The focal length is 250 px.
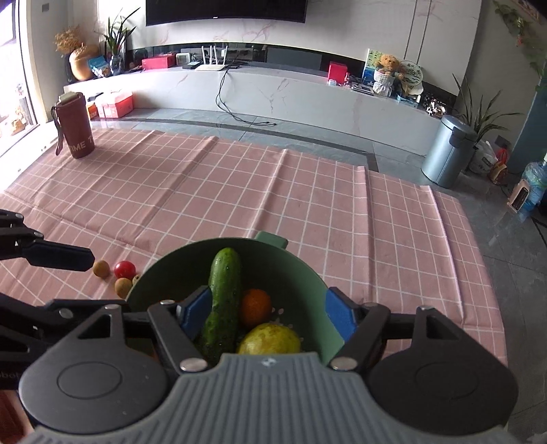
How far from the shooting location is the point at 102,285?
0.28m

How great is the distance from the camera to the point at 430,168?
1.27 meters

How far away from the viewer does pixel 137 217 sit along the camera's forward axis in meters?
0.37

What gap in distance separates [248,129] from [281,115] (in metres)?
0.26

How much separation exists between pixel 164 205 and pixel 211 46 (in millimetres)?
1711

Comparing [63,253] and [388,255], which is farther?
[388,255]

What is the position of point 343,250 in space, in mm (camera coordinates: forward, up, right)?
(359, -30, 107)

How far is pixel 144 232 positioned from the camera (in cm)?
35.1

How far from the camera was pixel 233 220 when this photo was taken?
0.38 metres

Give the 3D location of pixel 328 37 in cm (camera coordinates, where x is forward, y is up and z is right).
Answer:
(130.8, 127.4, 38.7)

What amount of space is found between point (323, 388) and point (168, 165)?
504mm

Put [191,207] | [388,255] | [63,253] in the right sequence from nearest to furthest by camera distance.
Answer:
[63,253], [388,255], [191,207]

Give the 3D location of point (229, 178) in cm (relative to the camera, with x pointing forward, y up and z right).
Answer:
(45.5, 9.4, -7.3)

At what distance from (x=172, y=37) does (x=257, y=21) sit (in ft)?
2.27

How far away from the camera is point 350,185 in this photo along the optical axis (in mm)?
471

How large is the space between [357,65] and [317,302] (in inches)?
70.26

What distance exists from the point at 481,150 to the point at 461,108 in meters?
0.35

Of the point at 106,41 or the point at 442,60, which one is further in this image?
the point at 106,41

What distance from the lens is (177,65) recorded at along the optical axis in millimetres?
1594

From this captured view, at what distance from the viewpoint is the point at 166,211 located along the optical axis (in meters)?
0.39

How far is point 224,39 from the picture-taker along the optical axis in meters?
1.45

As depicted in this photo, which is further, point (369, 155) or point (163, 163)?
point (369, 155)

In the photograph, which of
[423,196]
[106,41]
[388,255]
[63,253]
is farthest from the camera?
[106,41]
